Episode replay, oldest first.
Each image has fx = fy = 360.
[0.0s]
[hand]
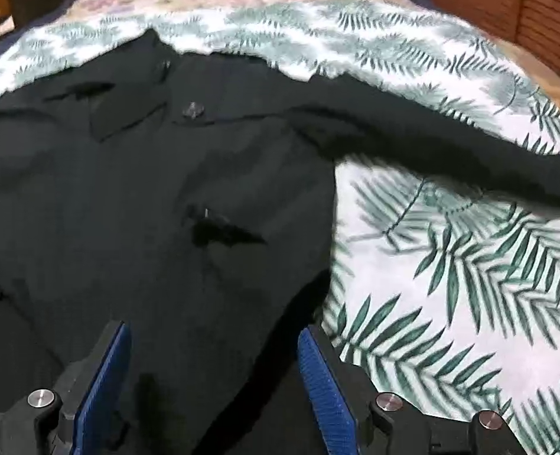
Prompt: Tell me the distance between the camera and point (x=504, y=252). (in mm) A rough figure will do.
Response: 236 millimetres.

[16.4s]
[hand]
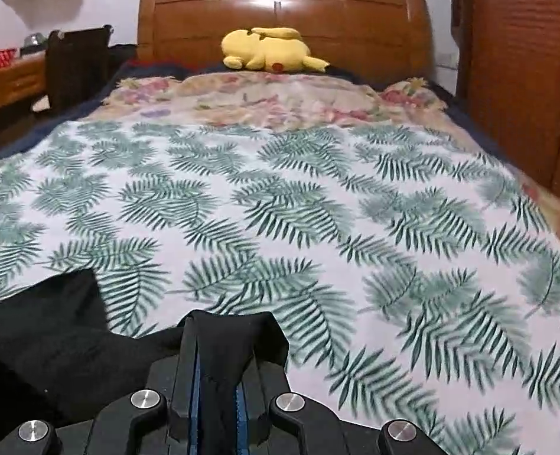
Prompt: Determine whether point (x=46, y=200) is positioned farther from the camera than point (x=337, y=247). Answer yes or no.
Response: Yes.

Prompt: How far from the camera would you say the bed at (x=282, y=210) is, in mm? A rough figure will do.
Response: 559 millimetres.

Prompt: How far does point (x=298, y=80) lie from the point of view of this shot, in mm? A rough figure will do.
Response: 1398 millimetres.

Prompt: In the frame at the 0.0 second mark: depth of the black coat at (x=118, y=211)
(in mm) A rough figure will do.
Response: 231 millimetres.

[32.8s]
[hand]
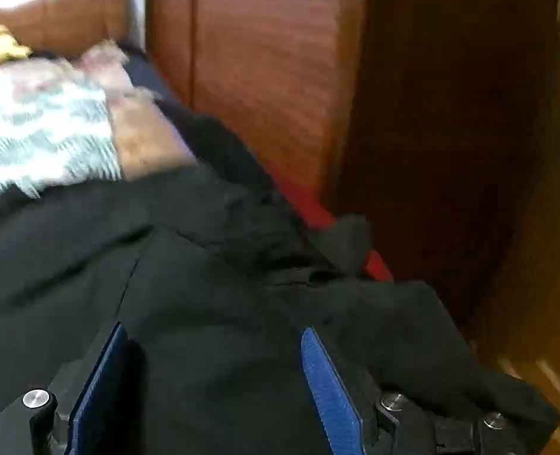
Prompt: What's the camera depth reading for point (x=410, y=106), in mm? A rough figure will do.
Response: 440 millimetres.

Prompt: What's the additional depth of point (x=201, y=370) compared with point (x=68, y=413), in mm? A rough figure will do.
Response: 49 millimetres.

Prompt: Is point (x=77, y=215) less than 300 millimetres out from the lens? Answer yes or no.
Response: Yes.

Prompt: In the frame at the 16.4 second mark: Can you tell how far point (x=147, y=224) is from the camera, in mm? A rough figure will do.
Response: 520 millimetres.

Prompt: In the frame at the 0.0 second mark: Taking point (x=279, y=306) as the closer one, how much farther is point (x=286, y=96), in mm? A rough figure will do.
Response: 173 millimetres.

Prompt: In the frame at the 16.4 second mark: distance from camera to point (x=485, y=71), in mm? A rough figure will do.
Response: 1139 millimetres.

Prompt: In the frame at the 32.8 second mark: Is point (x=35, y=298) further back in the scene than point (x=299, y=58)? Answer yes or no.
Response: No.

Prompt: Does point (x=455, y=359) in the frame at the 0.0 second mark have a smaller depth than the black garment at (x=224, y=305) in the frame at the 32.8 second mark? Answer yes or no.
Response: No.

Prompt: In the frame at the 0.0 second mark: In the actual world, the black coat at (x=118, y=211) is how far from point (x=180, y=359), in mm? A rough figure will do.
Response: 130 millimetres.

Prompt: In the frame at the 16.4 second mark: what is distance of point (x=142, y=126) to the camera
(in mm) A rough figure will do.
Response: 985 millimetres.

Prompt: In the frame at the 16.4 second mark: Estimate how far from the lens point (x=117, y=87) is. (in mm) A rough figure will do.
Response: 1424 millimetres.

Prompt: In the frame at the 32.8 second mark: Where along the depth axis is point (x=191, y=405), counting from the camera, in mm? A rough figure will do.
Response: 100 millimetres.

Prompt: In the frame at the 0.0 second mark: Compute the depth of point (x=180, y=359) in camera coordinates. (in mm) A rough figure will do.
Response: 144 millimetres.

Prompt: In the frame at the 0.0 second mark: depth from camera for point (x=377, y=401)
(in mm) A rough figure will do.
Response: 79 millimetres.

